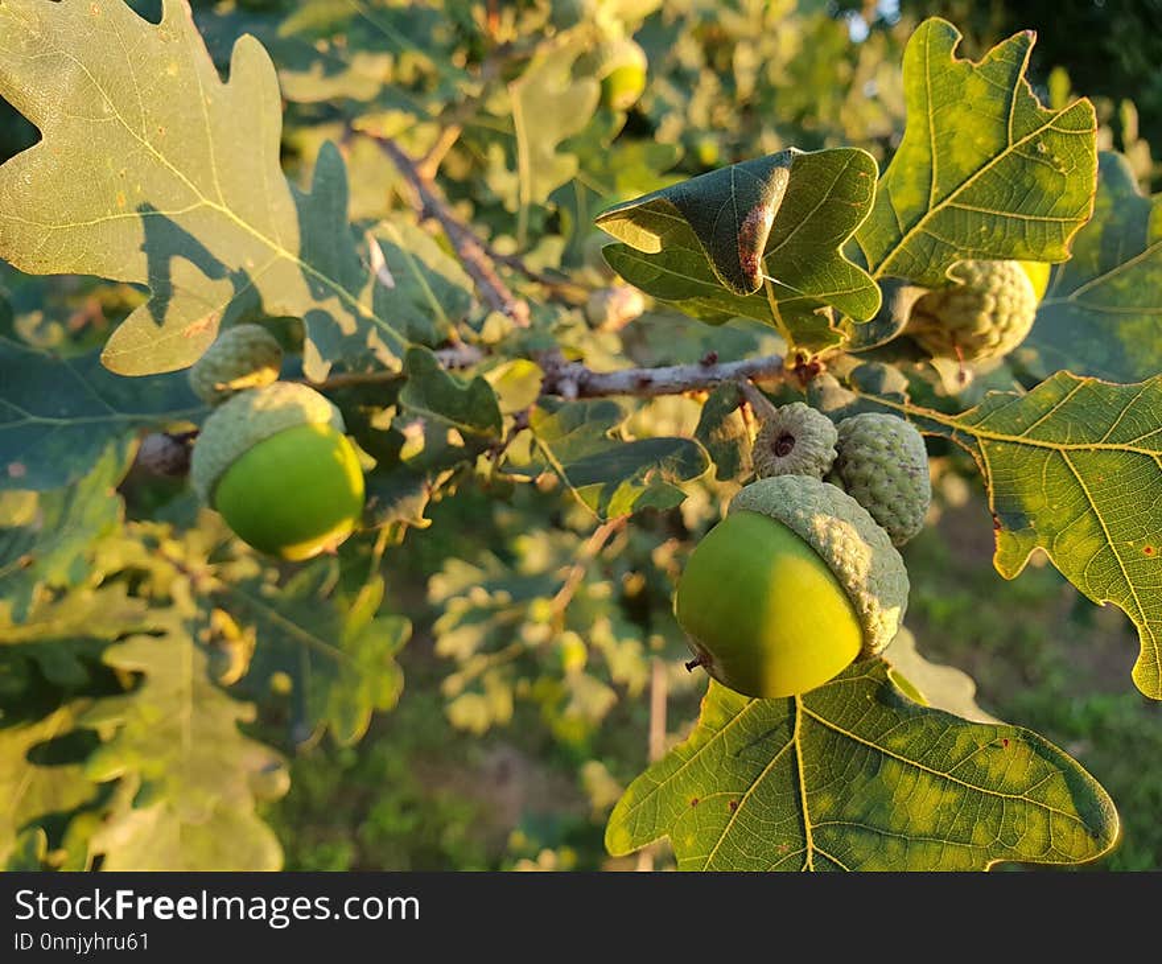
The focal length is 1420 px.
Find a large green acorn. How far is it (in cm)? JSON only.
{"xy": [791, 589], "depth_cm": 13.2}
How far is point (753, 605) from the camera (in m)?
0.131
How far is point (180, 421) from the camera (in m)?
0.198
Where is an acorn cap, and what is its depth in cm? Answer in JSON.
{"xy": [839, 547], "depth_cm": 13.5}
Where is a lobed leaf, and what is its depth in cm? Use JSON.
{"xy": [860, 787], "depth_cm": 15.2}
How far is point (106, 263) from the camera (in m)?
0.153
